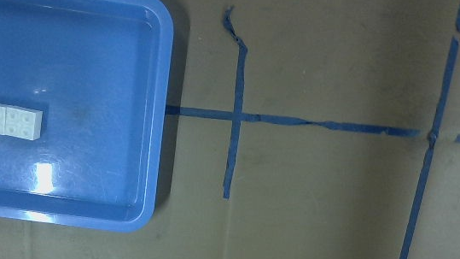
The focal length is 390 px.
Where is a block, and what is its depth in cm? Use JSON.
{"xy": [23, 121], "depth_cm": 44.3}
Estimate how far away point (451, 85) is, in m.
0.461
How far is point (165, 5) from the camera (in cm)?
43.3
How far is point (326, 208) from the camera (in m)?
0.498
